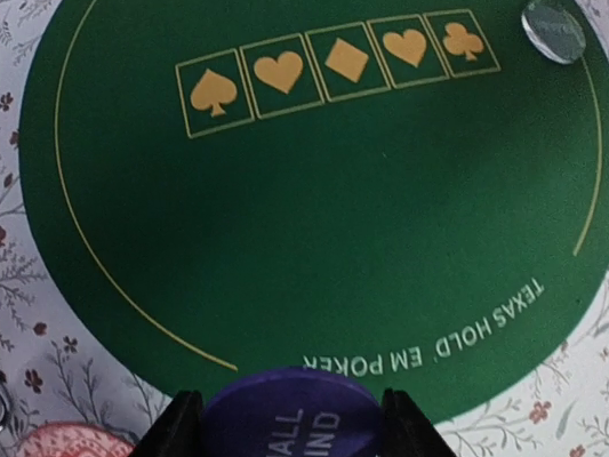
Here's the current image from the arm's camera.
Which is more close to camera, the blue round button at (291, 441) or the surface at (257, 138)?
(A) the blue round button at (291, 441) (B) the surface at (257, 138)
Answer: (A)
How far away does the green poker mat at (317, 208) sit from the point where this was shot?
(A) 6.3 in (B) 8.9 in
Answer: (B)
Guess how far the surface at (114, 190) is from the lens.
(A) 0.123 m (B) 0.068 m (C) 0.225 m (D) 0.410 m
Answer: (C)
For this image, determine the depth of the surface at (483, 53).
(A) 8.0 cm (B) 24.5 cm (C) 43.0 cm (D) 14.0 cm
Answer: (B)
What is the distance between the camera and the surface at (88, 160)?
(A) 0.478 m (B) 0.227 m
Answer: (B)
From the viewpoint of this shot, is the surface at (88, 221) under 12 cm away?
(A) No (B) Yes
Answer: (A)
